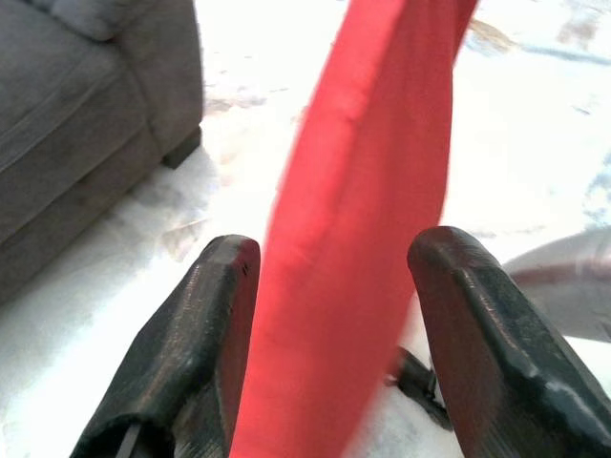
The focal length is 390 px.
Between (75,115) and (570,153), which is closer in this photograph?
(75,115)

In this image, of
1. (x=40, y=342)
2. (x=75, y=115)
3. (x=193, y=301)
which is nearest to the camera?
(x=193, y=301)

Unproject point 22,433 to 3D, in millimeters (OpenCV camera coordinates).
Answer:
(-537, 388, 725)

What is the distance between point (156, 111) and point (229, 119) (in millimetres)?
312

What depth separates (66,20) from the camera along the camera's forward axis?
623mm

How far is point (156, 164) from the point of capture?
0.935m

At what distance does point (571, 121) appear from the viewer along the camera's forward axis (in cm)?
118.1

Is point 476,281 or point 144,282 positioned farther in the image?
point 144,282

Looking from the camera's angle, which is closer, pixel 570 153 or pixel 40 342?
pixel 40 342

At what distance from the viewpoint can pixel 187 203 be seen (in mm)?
975

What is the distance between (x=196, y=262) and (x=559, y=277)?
1.205ft

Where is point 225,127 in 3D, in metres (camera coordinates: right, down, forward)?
(-0.236, -0.286, 1.108)

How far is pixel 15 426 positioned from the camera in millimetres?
731

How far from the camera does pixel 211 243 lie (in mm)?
92

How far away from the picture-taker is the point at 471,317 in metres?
0.066

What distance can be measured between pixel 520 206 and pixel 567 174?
0.644 ft

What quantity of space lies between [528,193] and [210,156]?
0.874 m

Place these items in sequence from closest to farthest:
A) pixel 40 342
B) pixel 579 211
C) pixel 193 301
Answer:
pixel 193 301 < pixel 40 342 < pixel 579 211

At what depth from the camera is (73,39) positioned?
25.02 inches

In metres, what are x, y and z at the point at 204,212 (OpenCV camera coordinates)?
(-0.257, -0.037, 0.960)

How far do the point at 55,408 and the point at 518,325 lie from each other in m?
0.925

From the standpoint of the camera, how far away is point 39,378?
0.776m

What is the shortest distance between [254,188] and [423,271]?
3.027ft
